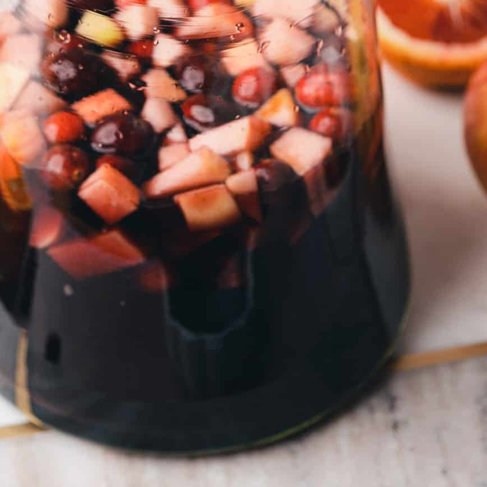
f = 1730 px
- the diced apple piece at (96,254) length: 1.1 in
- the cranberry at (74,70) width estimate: 0.7 in
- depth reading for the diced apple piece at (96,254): 21.5 in
